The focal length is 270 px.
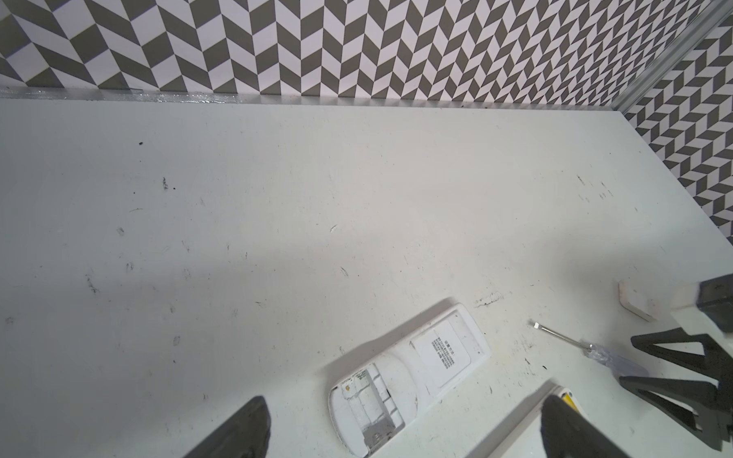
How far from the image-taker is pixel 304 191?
300 mm

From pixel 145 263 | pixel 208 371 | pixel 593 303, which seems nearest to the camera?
pixel 208 371

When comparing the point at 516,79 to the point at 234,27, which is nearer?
the point at 234,27

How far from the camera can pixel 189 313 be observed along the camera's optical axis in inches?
8.66

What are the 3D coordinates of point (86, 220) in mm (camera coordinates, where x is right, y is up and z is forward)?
(-217, 4, 243)

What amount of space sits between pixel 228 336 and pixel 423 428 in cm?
16.7

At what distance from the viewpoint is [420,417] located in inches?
7.82

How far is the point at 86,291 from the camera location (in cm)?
21.6

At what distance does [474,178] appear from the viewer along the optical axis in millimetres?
370

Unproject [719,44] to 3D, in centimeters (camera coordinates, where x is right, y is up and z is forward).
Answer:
(66.8, 33.5, 47.4)

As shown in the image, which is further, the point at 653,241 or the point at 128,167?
the point at 653,241

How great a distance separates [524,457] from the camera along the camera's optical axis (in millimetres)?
208

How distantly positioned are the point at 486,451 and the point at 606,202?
1.361ft

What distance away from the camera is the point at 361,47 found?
36.3cm

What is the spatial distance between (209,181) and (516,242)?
34.4cm

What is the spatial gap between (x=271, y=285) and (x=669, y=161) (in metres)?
0.836

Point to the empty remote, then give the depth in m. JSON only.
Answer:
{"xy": [423, 367], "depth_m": 0.216}

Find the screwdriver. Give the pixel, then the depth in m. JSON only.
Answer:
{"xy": [602, 356], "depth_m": 0.269}

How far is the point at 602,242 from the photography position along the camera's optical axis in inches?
14.18
